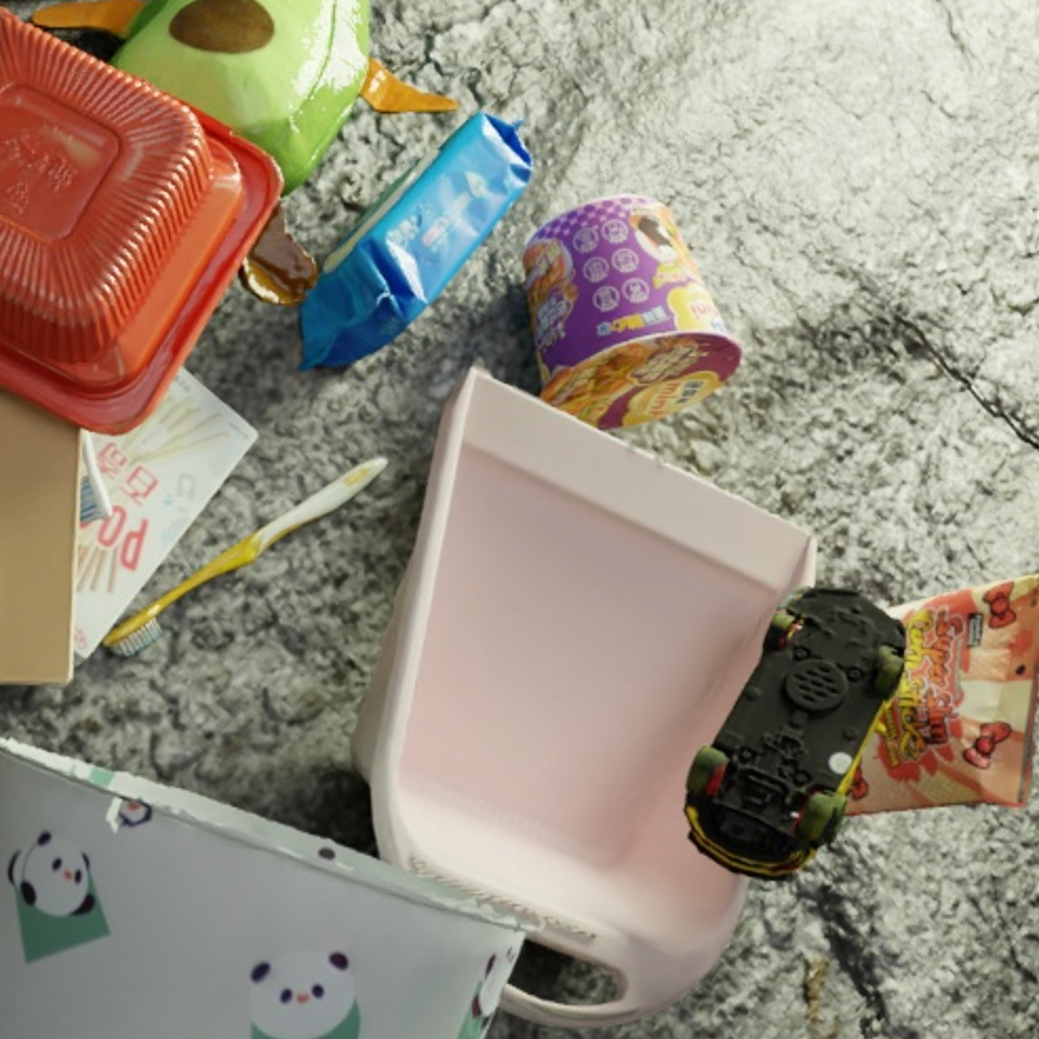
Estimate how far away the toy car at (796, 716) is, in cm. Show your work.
Endpoints: (873, 602), (725, 869)
Real size ≈ 14.6 cm
Size in the image = sqrt((873 - 725)^2 + (869 - 602)^2) = 305 px
Focal length ≈ 1930 px
Distance from the camera = focal length * real size / size in the image = 1930 * 14.6 / 305 = 92.4 cm
